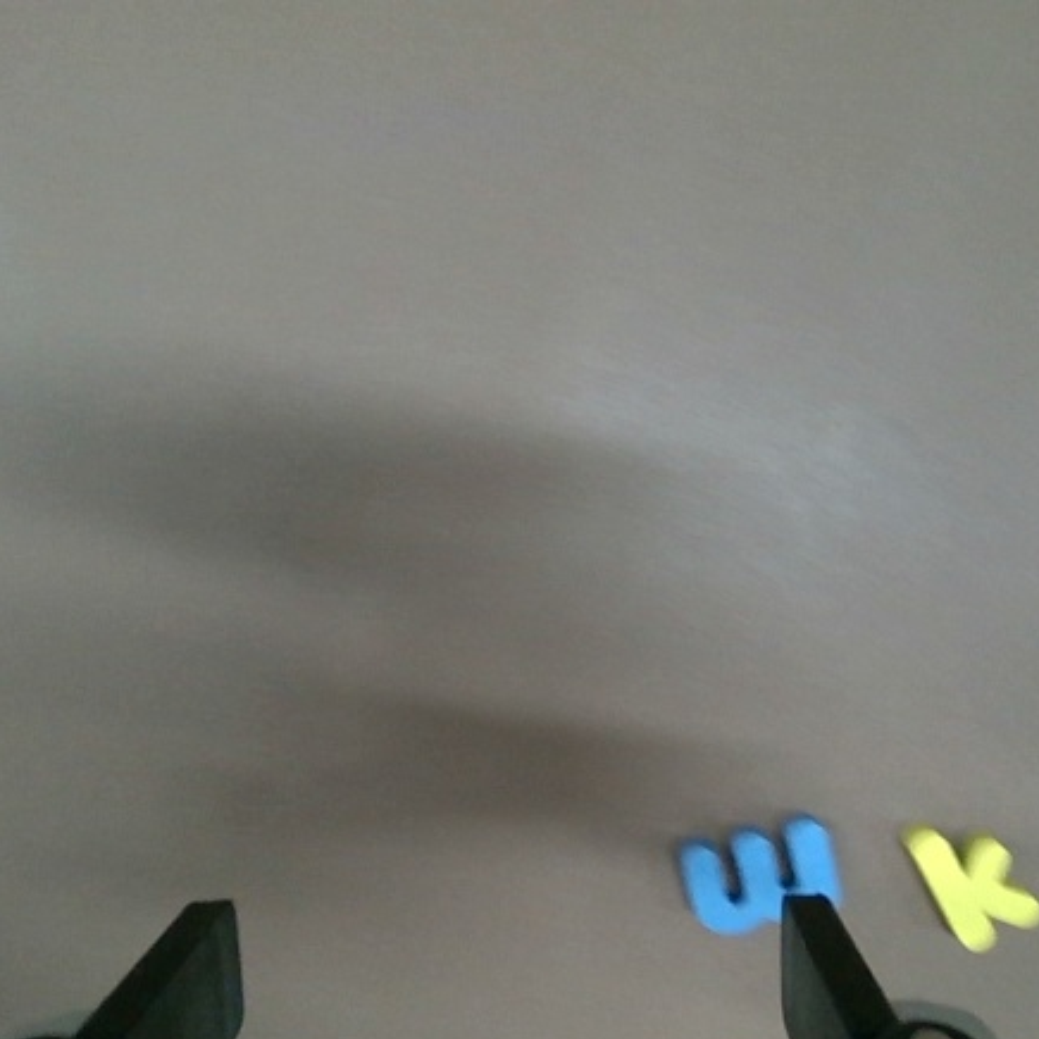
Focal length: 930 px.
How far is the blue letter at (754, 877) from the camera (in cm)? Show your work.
Physical size ≈ 3.7 cm
Opposite edges: (686, 894), (832, 859)
Size in the image = √((832 - 686)² + (894 - 859)²) = 150 px
Distance from the camera = focal length × physical size / size in the image = 930 × 3.7 / 150 = 22.9 cm
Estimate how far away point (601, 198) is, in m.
0.22
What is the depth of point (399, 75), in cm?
21.5
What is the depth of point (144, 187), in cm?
21.6
